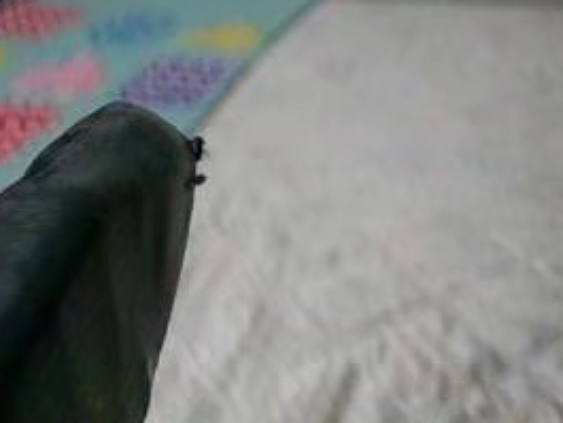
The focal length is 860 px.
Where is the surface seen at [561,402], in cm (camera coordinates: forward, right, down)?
(59.5, 19.5, 13.3)

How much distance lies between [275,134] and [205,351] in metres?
0.36

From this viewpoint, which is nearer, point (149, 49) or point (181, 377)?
point (181, 377)

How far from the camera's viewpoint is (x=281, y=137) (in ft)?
3.23

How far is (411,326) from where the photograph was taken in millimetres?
682

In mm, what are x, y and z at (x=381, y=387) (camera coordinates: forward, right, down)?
(630, 73, 125)

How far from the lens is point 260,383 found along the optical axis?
0.65m

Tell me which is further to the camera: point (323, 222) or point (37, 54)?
point (37, 54)

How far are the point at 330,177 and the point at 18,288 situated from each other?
83.1 centimetres

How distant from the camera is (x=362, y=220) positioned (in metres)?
0.82

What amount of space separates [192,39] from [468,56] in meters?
0.40

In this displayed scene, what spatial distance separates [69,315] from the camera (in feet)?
0.23

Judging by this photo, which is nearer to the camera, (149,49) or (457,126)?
(457,126)

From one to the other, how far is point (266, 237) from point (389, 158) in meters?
0.18

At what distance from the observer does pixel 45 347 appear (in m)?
0.07

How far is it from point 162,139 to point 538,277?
666 millimetres

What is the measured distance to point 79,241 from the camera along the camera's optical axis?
7.3cm

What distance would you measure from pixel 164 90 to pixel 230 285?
433 millimetres

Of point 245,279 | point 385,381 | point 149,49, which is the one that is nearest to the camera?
point 385,381

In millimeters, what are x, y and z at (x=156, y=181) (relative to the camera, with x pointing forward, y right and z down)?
(88, -12, -3)

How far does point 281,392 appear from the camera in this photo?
0.64 meters

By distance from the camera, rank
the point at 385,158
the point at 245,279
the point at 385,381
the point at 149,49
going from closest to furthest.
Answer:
the point at 385,381 → the point at 245,279 → the point at 385,158 → the point at 149,49

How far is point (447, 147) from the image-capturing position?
924 mm
